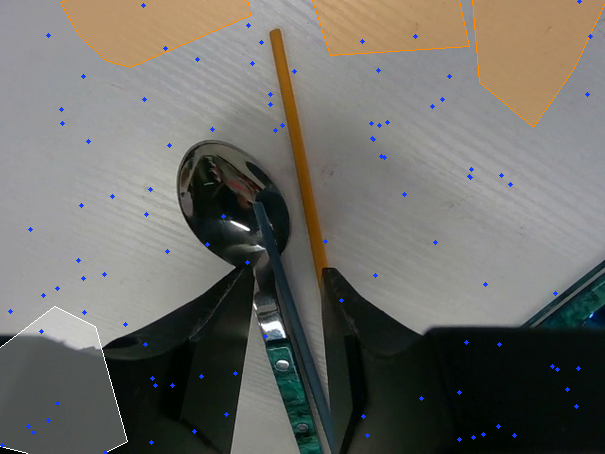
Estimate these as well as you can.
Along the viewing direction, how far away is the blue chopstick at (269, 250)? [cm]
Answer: ~15.0 cm
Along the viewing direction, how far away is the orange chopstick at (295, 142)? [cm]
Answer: ~14.4 cm
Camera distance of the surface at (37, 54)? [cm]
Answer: ~13.3 cm
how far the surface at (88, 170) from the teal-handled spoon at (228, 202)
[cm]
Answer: ~6.2 cm
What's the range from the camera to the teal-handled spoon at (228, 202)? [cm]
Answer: ~14.0 cm
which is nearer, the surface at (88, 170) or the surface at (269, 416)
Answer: the surface at (88, 170)
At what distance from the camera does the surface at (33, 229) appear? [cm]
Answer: ~16.0 cm
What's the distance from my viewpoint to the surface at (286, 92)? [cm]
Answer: ~13.7 cm
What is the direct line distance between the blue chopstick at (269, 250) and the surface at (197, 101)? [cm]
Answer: ~6.3 cm
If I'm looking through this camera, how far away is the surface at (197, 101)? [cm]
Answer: ~13.9 cm
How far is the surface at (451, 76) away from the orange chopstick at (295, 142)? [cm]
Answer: ~6.3 cm
